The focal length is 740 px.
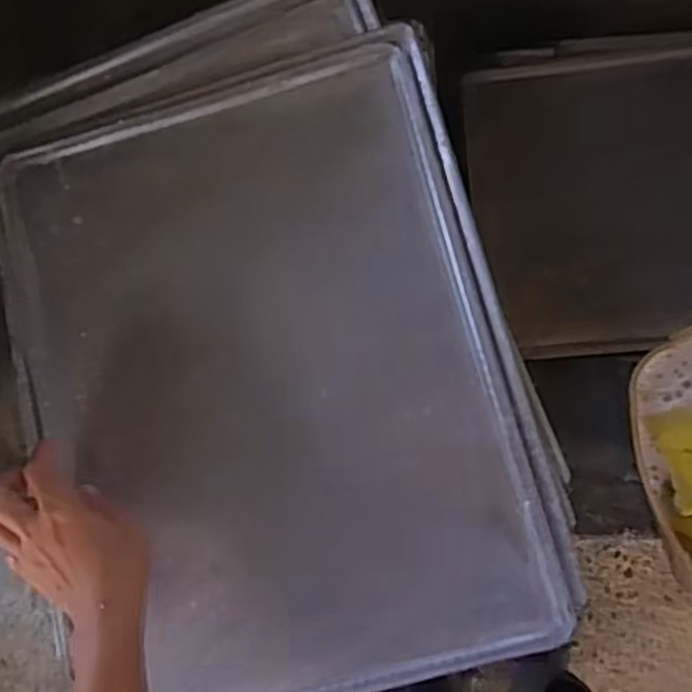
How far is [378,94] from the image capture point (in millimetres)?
579

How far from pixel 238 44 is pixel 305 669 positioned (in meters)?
0.475

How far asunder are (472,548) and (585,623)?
0.802 m

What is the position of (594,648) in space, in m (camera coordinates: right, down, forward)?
(0.401, 0.492, 1.144)

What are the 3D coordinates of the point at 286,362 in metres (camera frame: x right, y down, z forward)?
(-0.044, 0.015, 0.553)

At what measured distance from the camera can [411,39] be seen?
1.902ft

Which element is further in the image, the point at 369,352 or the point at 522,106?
the point at 522,106

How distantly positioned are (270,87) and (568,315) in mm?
356

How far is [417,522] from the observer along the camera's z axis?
0.506m

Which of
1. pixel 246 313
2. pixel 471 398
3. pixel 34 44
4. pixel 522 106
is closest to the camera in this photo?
pixel 471 398

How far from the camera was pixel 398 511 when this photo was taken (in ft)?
1.674

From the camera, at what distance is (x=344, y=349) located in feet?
1.791

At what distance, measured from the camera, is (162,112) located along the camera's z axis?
1.970 feet

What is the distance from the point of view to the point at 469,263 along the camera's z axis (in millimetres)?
535

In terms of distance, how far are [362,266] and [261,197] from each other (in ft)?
0.315

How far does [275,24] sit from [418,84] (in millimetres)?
126

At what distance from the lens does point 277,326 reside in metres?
0.562

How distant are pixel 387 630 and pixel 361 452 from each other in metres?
0.125

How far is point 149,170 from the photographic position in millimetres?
594

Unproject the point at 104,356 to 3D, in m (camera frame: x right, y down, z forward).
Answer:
(-0.180, 0.011, 0.560)

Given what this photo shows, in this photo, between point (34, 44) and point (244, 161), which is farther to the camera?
point (34, 44)

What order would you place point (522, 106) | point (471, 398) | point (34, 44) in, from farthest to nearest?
point (522, 106), point (34, 44), point (471, 398)

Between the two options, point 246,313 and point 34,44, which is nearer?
point 246,313
